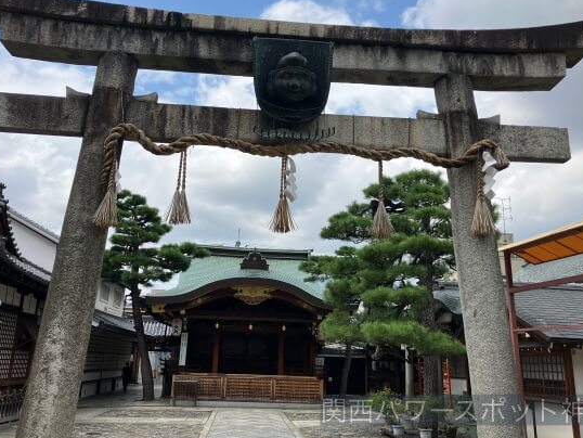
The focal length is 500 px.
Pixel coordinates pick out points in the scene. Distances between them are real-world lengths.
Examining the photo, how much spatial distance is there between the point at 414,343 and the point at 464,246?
23.2 feet

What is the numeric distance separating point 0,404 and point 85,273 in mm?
10773

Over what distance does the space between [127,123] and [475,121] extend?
338 cm

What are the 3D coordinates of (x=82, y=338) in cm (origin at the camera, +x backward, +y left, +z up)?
(-422, 174, -100)

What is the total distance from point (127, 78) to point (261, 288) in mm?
15512

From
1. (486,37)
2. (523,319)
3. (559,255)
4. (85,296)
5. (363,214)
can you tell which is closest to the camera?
(85,296)

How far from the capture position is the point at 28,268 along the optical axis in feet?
46.5

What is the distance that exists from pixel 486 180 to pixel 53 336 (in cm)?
405

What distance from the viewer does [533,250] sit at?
26.2 ft

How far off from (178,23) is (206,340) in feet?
62.3

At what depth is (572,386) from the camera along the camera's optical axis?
11294mm

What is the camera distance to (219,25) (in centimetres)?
486

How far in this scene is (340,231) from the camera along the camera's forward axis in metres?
13.8

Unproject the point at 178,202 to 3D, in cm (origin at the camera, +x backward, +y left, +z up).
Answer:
(-471, 106, 16)

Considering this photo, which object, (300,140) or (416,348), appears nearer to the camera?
(300,140)

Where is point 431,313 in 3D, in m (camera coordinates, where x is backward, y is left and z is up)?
(-12.71, -3.50, -2.36)

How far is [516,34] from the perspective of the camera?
5.09 metres

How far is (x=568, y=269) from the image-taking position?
19259 millimetres

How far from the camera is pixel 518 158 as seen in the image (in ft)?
16.5

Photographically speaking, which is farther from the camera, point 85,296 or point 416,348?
point 416,348

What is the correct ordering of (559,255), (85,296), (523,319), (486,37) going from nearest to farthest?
(85,296) < (486,37) < (559,255) < (523,319)

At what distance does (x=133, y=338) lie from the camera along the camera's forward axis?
93.6 ft

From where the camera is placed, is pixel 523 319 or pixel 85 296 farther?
pixel 523 319
